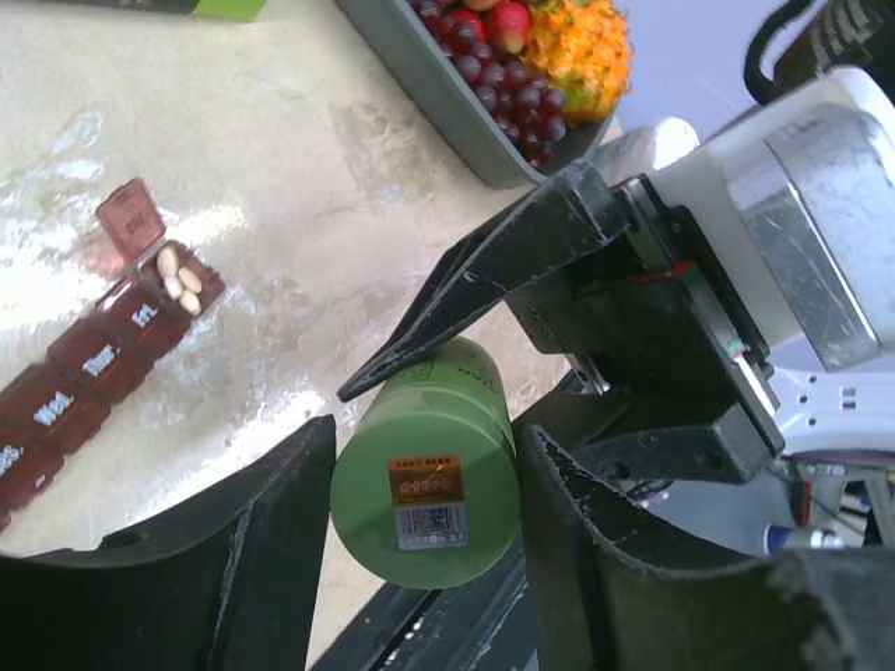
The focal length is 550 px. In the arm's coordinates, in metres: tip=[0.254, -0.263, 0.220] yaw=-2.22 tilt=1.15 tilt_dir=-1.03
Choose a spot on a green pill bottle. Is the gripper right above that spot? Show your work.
Green pill bottle: pixel (424, 495)
Going straight down, the gripper lands at: (426, 429)
Gap right in the image: about -0.005 m
Gap up in the image: about -0.016 m
Image right, in the arm's axes = (cos(yaw), sin(yaw)) = (cos(-2.22), sin(-2.22)) = (-0.605, -0.797)
Image up, in the arm's axes = (-sin(yaw), cos(yaw)) = (0.797, -0.605)
Move = gap right * image right + gap up * image up = -0.005 * (-0.605, -0.797) + (-0.016) * (0.797, -0.605) = (-0.010, 0.014) m
New position = tip + move = (0.254, -0.263) + (-0.010, 0.014) = (0.244, -0.249) m
Length of the move = sqrt((-0.010)^2 + 0.014^2) = 0.017 m
Lined up (within 0.02 m)? 0.017 < 0.02, so yes
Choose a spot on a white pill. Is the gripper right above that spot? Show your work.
White pill: pixel (190, 280)
Going straight down, the gripper lands at: (426, 429)
Gap right in the image: about -0.017 m
Gap up in the image: about 0.079 m
Image right, in the arm's axes = (cos(yaw), sin(yaw)) = (cos(-2.22), sin(-2.22)) = (-0.605, -0.797)
Image up, in the arm's axes = (-sin(yaw), cos(yaw)) = (0.797, -0.605)
Move = gap right * image right + gap up * image up = -0.017 * (-0.605, -0.797) + 0.079 * (0.797, -0.605) = (0.073, -0.034) m
New position = tip + move = (0.254, -0.263) + (0.073, -0.034) = (0.327, -0.297) m
Length of the move = sqrt(0.073^2 + (-0.034)^2) = 0.081 m
Lined up (within 0.02 m)? 0.081 >= 0.02, so no
